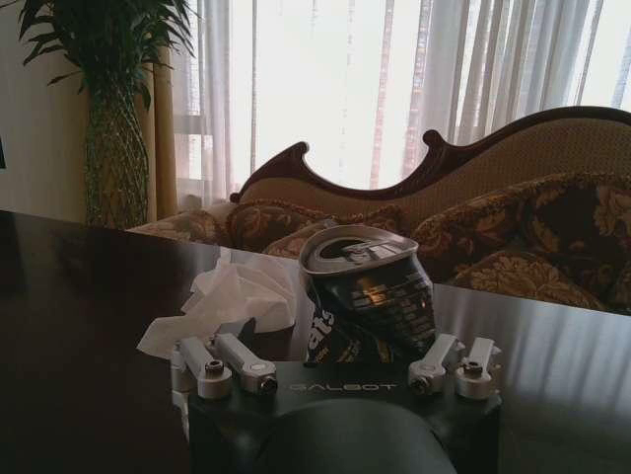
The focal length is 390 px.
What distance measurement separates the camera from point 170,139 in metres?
2.496

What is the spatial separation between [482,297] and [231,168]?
2248mm

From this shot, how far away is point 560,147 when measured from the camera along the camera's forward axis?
131.1cm

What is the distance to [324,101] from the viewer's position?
85.40 inches

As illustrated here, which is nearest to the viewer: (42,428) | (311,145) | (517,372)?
(42,428)

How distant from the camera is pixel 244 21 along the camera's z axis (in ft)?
7.274

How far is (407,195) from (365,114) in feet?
2.478

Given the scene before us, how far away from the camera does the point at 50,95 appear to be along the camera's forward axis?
2.313 meters

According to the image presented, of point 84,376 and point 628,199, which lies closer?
point 84,376

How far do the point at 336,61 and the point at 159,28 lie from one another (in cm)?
91.0

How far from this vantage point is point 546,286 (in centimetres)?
105.4

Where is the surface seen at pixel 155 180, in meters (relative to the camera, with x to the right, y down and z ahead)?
(-1.017, -0.387, 2.525)

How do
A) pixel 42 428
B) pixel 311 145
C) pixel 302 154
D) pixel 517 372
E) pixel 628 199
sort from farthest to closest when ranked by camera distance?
pixel 311 145 → pixel 302 154 → pixel 628 199 → pixel 517 372 → pixel 42 428

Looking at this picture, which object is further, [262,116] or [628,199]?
[262,116]

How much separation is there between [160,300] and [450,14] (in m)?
2.112

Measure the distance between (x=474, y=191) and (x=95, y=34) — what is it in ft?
5.552

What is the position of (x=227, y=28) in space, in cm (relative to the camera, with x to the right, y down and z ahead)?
(-49.0, -124.5, 226.0)

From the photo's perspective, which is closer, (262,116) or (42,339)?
(42,339)

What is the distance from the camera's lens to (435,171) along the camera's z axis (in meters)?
1.519

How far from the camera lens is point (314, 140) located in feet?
7.325

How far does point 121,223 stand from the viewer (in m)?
1.967

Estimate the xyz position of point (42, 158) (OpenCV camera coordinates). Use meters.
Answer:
(-1.625, -0.490, 2.324)

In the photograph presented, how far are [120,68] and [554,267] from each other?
1.906 meters
